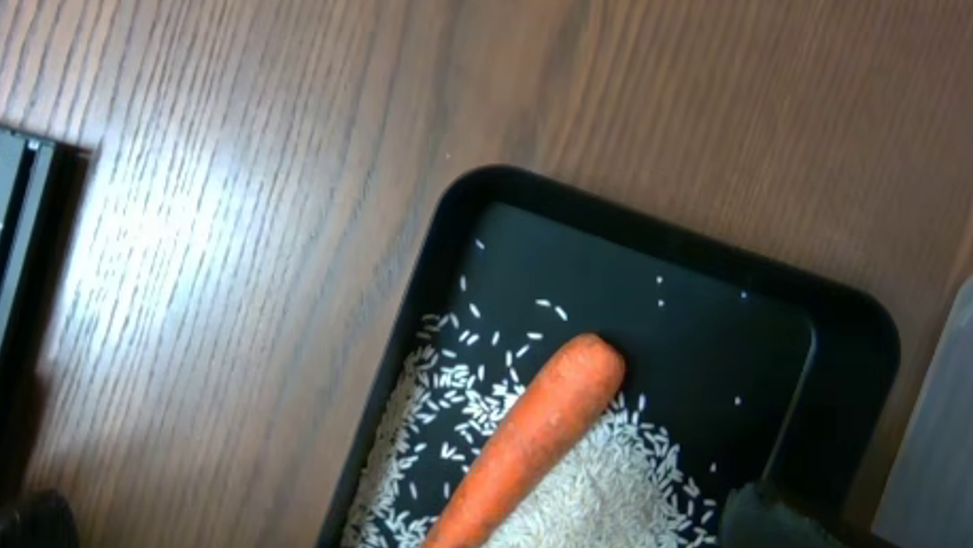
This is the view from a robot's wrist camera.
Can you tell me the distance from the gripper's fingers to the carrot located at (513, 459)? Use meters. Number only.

0.199

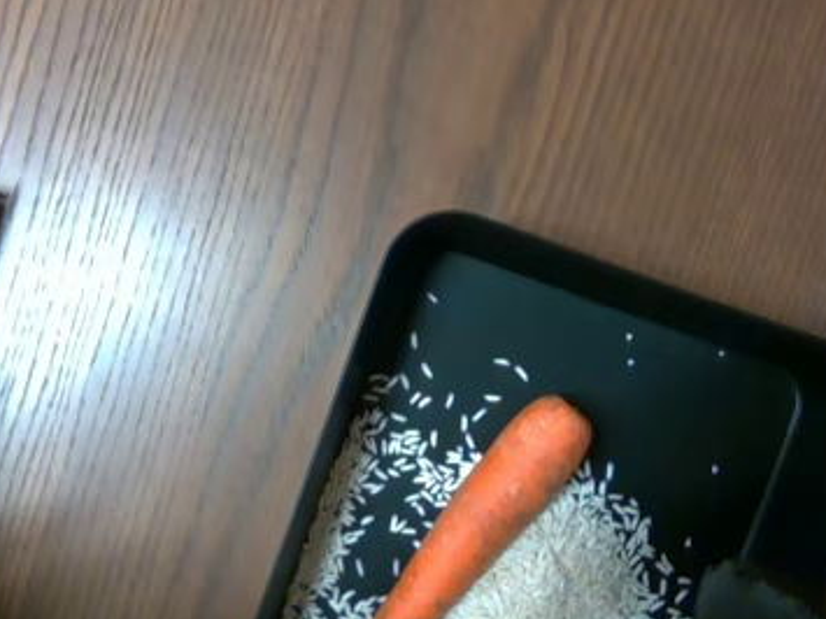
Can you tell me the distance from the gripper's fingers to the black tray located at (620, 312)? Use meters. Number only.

0.234

